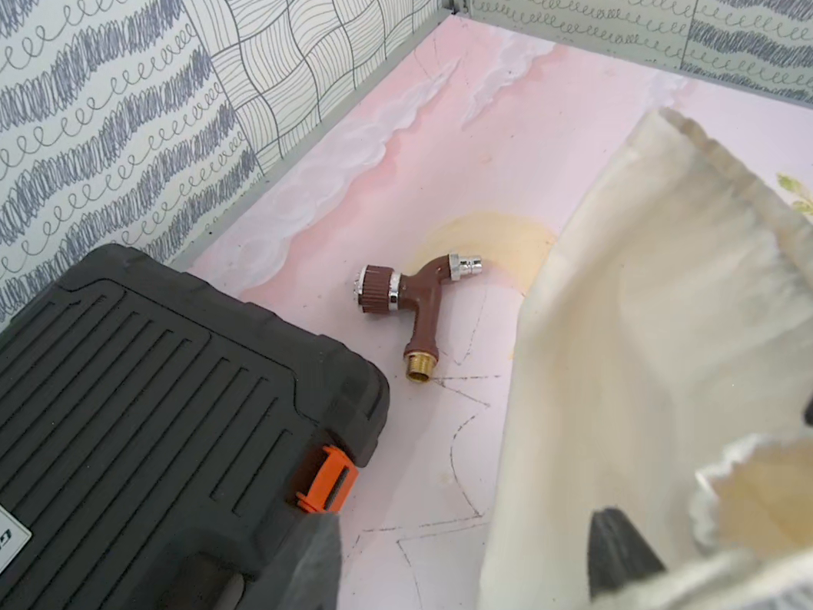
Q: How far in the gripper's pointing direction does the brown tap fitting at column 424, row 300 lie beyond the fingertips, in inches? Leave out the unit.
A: 11.9
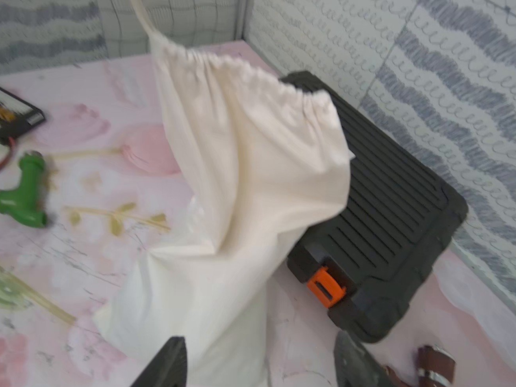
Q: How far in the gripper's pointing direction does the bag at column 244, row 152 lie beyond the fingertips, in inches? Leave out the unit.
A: 4.3
